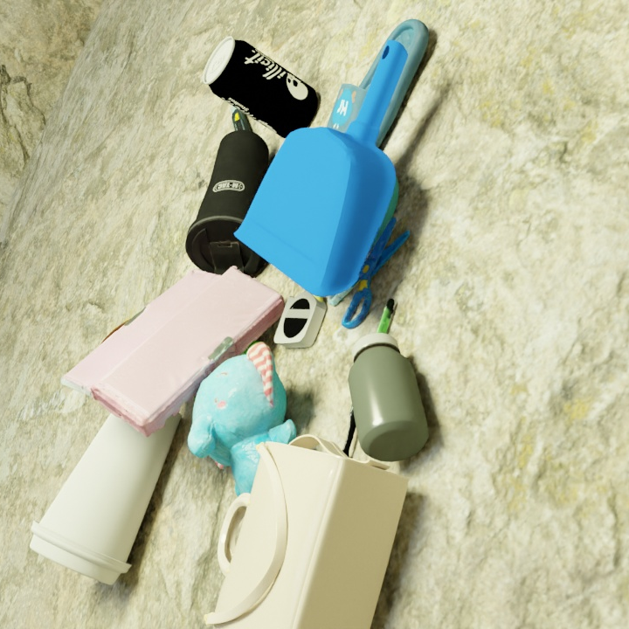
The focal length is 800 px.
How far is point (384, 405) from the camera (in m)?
0.669
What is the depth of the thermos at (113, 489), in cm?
101.3
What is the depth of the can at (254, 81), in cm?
108.8
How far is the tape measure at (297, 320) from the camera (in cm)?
90.1
